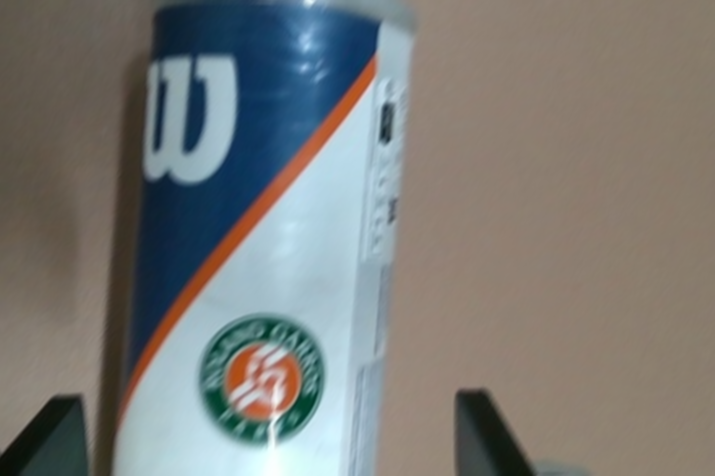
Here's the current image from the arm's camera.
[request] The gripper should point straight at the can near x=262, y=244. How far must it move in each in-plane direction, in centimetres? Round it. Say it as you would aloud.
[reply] left zero centimetres, up five centimetres
